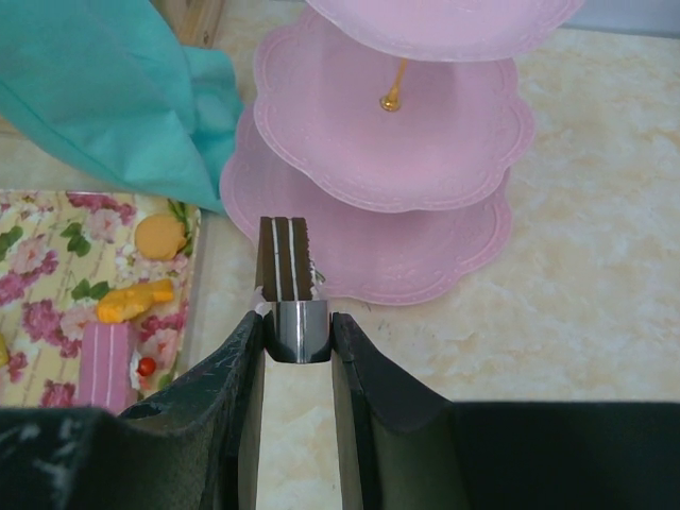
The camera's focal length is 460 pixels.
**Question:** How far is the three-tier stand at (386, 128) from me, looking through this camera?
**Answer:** 327 mm

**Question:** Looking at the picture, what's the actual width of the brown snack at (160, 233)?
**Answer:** 40 mm

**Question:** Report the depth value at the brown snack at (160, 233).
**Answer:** 382 mm

